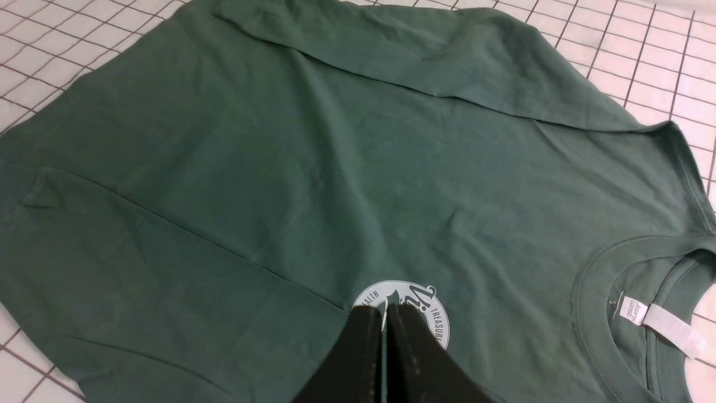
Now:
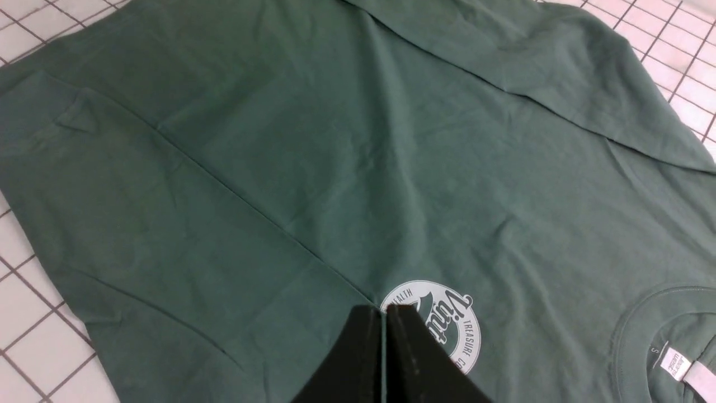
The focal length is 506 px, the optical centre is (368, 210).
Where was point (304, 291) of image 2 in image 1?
[277, 312]
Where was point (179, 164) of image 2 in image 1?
[143, 220]
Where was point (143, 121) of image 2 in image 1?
[103, 187]
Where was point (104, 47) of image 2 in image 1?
[57, 128]
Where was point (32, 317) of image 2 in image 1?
[27, 386]
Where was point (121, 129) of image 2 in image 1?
[84, 199]
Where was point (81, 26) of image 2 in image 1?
[33, 112]
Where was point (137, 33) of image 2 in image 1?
[86, 108]
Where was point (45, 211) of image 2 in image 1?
[23, 288]
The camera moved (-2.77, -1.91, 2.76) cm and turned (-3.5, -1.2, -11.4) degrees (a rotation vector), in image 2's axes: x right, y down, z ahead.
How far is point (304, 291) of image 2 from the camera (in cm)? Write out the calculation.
Match in image 1: (277, 312)
Lens distortion: small
Corrected for the turn = (277, 312) rotated by (3.5, 1.2, 11.4) degrees = (274, 261)
Disparity in x = 274 − 304 = -30 px
Pixels from centre = 274 − 368 = -94 px
Depth = (focal length × move right − pixels from centre × move ahead) / disparity = (506 × (-2.77) − (-94) × 2.76) / (-30) = (-1401.62 − (-259.44)) / (-30) = -1142.18 / (-30) = 38.1 cm
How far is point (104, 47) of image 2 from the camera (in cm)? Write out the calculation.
Match in image 1: (57, 128)
Lens distortion: small
Corrected for the turn = (57, 128) rotated by (3.5, 1.2, 11.4) degrees = (92, 38)
Disparity in x = 92 − 104 = -12 px
Pixels from centre = 92 − 368 = -276 px
Depth = (focal length × move right − pixels from centre × move ahead) / disparity = (506 × (-2.77) − (-276) × 2.76) / (-12) = (-1401.62 − (-761.76)) / (-12) = -639.86 / (-12) = 53.3 cm
